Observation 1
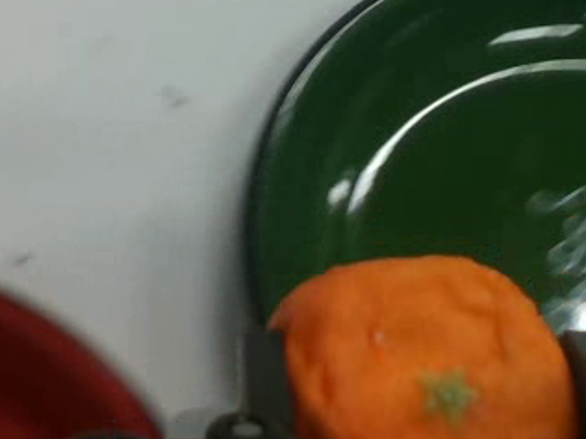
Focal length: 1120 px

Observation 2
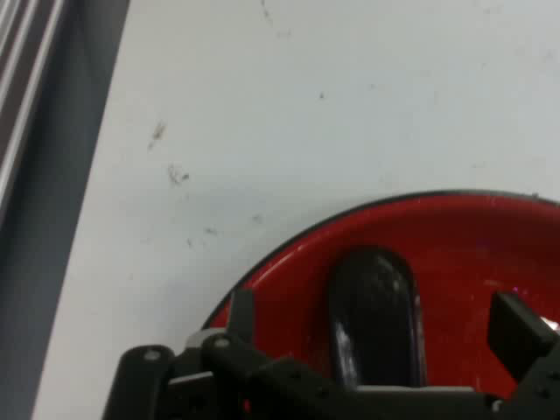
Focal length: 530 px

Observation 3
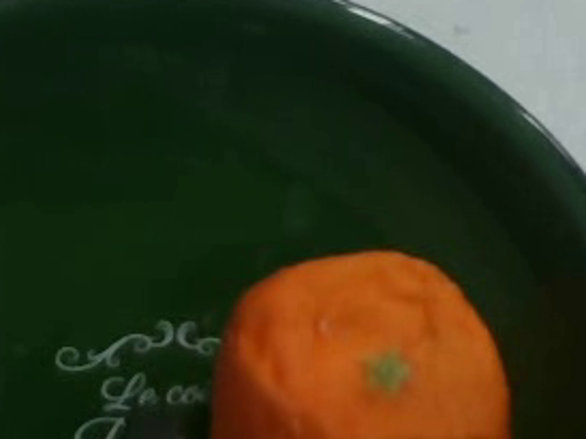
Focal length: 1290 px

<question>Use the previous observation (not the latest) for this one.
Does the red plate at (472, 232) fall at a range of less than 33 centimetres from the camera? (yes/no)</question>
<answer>yes</answer>
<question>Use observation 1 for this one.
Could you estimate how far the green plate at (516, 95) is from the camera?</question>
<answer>38.4 centimetres</answer>
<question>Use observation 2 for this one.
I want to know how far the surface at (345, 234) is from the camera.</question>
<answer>23.8 centimetres</answer>
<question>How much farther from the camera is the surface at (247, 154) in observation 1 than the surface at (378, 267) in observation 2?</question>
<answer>16.0 centimetres</answer>
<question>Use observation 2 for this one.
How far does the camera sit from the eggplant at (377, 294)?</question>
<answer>21.4 centimetres</answer>
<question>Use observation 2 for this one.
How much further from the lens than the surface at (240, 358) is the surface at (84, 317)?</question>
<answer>16.4 centimetres</answer>
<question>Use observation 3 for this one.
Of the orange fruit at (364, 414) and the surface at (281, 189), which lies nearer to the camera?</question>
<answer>the orange fruit at (364, 414)</answer>
